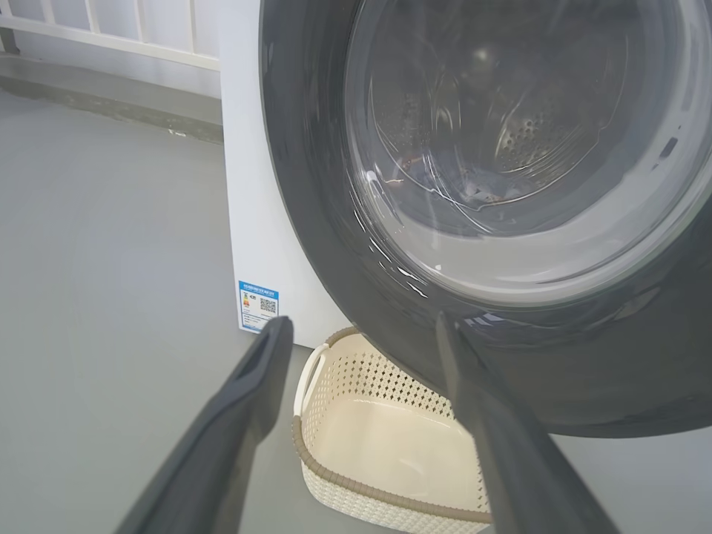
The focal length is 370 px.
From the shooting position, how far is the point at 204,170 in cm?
97.6

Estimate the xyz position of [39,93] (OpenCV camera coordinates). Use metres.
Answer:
(-1.020, -0.559, 1.155)

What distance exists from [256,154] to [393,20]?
19.8cm

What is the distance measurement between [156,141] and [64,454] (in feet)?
2.970

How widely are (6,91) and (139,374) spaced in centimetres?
128.8

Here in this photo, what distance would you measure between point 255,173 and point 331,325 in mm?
249

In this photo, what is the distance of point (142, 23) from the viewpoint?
106.3 cm

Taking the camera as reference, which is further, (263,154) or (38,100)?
(38,100)

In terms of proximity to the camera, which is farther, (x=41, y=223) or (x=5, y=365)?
(x=41, y=223)

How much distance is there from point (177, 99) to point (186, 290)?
818 mm

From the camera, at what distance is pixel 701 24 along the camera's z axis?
253mm

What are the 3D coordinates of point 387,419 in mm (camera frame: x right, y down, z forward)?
(48, 224, 536)

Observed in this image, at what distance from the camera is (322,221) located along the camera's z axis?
411 millimetres

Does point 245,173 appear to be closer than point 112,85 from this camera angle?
Yes

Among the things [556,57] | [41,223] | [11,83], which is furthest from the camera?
[11,83]

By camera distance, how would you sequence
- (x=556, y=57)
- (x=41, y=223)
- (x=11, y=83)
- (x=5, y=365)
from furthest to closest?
(x=11, y=83) → (x=41, y=223) → (x=5, y=365) → (x=556, y=57)

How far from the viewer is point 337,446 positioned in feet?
1.635

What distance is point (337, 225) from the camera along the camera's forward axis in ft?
1.341

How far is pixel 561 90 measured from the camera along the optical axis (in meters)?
0.331

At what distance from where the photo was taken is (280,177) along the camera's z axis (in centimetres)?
40.3

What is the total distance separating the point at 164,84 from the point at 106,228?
0.719m

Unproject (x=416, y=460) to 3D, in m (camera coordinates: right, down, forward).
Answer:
(0.083, 0.263, 0.490)

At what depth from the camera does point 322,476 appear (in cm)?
35.4
